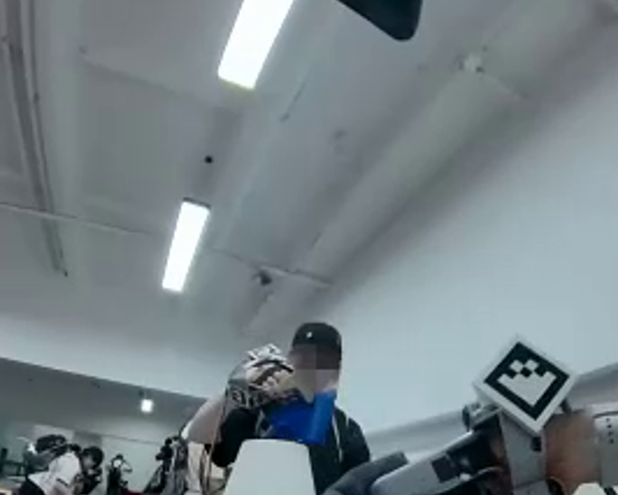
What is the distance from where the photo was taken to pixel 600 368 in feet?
4.077

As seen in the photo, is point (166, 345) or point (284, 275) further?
point (166, 345)

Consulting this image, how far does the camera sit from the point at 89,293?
4.127 meters

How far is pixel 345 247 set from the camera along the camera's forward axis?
347.3cm

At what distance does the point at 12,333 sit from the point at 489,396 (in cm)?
499.3

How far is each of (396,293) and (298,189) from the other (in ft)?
4.079

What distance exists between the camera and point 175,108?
267.9cm

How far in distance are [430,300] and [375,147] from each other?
1285 mm

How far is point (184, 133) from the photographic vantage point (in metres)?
2.848

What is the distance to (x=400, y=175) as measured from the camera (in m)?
2.883

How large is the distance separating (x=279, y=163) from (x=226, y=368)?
113.11 inches

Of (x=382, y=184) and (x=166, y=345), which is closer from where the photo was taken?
(x=382, y=184)

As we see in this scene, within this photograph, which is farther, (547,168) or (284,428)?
(547,168)

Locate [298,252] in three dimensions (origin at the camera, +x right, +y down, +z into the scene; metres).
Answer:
(-0.109, 0.044, 3.766)

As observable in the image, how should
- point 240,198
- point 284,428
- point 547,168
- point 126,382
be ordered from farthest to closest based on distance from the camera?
1. point 126,382
2. point 240,198
3. point 547,168
4. point 284,428

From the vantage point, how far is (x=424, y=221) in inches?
107.86

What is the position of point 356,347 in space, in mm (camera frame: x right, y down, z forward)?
(417, 832, 2906)

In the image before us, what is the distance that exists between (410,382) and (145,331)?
3.497 meters

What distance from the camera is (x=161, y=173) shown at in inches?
123.19

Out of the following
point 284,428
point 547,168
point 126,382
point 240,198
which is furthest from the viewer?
point 126,382

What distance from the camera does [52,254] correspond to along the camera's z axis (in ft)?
12.267

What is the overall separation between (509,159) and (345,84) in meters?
1.182

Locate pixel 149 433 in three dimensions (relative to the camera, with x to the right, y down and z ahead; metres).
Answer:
(-2.518, 2.789, 4.585)
